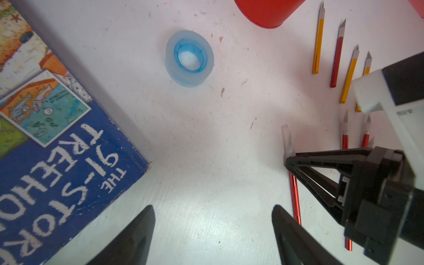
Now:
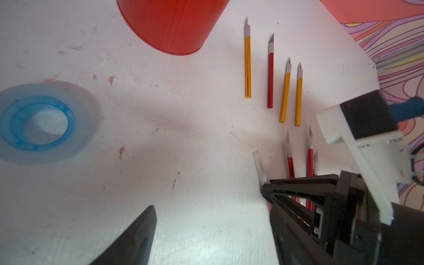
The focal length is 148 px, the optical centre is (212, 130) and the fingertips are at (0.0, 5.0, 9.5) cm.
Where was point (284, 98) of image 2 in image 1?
[347, 82]
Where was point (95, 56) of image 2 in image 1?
[213, 21]
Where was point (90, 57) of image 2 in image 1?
[210, 21]
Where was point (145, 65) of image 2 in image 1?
[242, 32]
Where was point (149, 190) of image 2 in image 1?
[236, 124]
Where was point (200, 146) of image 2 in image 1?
[272, 103]
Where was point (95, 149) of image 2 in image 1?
[208, 85]
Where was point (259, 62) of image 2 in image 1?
[329, 44]
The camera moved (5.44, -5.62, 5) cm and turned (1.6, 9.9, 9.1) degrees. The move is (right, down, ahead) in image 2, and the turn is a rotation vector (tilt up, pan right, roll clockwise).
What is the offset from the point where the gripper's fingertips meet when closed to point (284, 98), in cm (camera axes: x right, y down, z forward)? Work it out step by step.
Match in image 1: (347, 82)
Lens distortion: small
Without the rotation = (347, 82) rotated by (-1.6, -9.9, -9.1) degrees = (298, 76)
Shift in y = 76 - 98 = -22 px
Pixels from centre = 76 - 130 = -54 px
Depth = (focal length * move down - pixels from centre * move ahead) / shift = (148 * (-5.62) - (-54) * 5) / (-22) = (-831.76 - (-270)) / (-22) = -561.76 / (-22) = 25.5 cm
Right of the camera: about 12.4 cm
Down from the camera: about -5.1 cm
Offset = (right, down, depth) - fingertips = (12.4, -5.1, 25.5) - (0.0, 5.0, 9.5) = (12.4, -10.1, 16.0) cm
Between the fingers? no
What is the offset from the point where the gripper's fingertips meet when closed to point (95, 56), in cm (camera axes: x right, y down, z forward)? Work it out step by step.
Match in image 1: (213, 21)
Lens distortion: small
Without the rotation = (213, 21) rotated by (-1.6, -9.9, -9.1) degrees = (170, 28)
Shift in x = 170 - 95 = 75 px
Pixels from centre = 170 - 212 = -42 px
Depth = (focal length * move right - pixels from centre * move ahead) / shift = (148 * 5.44 - (-42) * 5) / 75 = (805.12 - (-210)) / 75 = 1015.12 / 75 = 13.5 cm
Right of the camera: about -10.7 cm
Down from the camera: about -6.3 cm
Offset = (right, down, depth) - fingertips = (-10.7, -6.3, 13.5) - (0.0, 5.0, 9.5) = (-10.7, -11.3, 4.0) cm
Between the fingers? no
